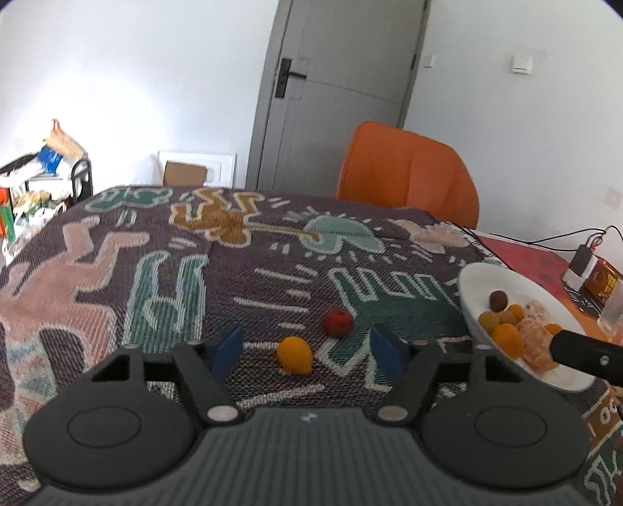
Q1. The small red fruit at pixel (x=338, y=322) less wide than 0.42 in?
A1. Nope

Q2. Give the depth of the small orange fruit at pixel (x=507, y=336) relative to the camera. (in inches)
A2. 8.2 in

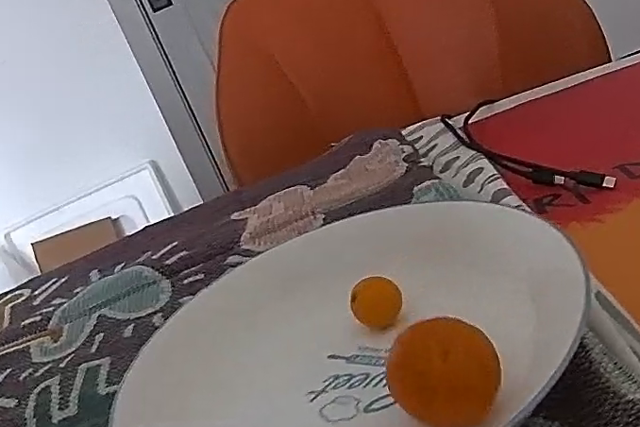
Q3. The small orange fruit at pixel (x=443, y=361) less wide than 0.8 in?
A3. Nope

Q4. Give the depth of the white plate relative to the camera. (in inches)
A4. 12.5 in

